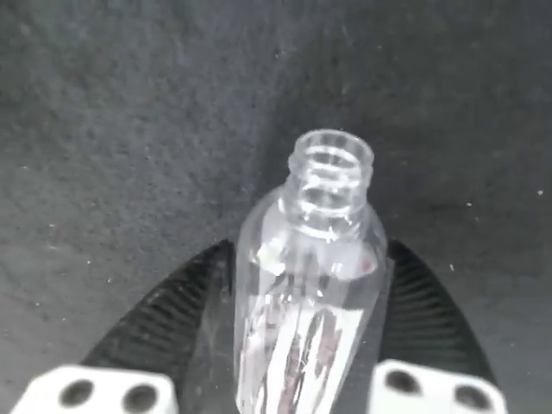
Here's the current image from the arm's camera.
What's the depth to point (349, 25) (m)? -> about 0.092 metres
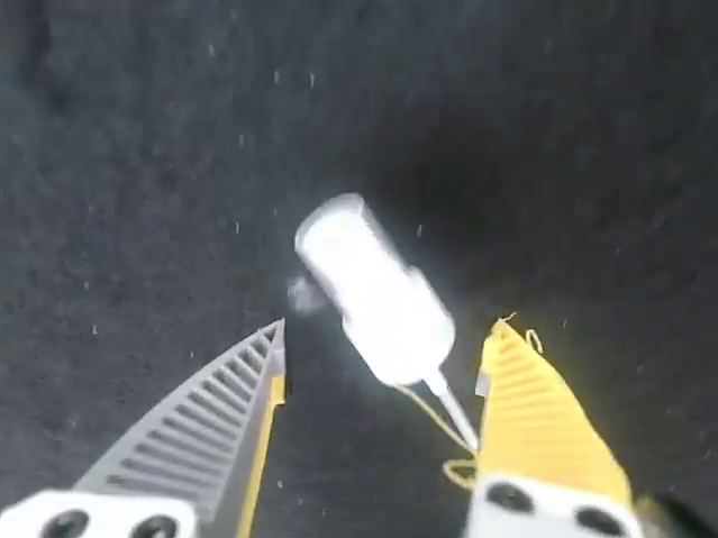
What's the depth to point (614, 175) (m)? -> about 0.114 metres
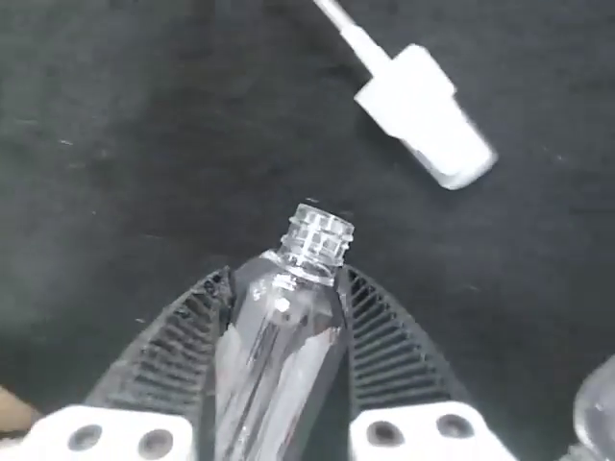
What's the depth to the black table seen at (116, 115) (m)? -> about 0.156 metres
